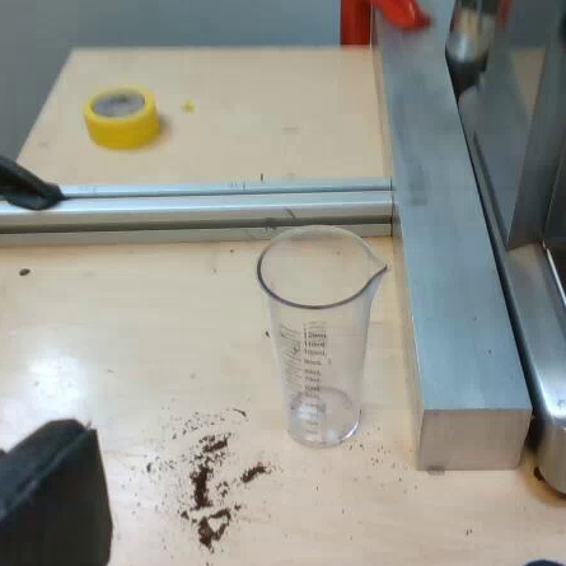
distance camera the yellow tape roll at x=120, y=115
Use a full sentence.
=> From where the picture was taken, the yellow tape roll at x=120, y=115 is about 60.1cm away.
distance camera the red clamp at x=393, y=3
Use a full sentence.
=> From where the picture was taken, the red clamp at x=393, y=3 is about 64.0cm away.
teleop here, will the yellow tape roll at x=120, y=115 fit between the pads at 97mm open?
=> Yes.
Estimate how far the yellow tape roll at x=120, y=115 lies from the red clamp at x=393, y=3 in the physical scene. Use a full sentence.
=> The real-world distance between the red clamp at x=393, y=3 and the yellow tape roll at x=120, y=115 is approximately 24.1cm.
